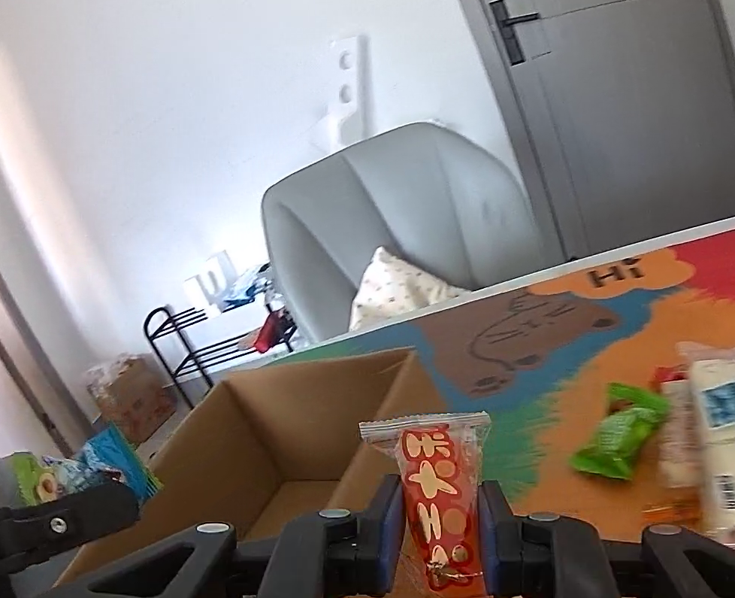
> In the actual world, pixel <240, 75> is how far from pixel <465, 214>?
134 cm
> How much distance separates the camera from pixel <227, 38>?
190 cm
> I'm trying to figure out if pixel <463, 187> or pixel <240, 75> is closer to the camera. Which?
Pixel <463, 187>
> distance from camera to pixel <110, 169>?
222 cm
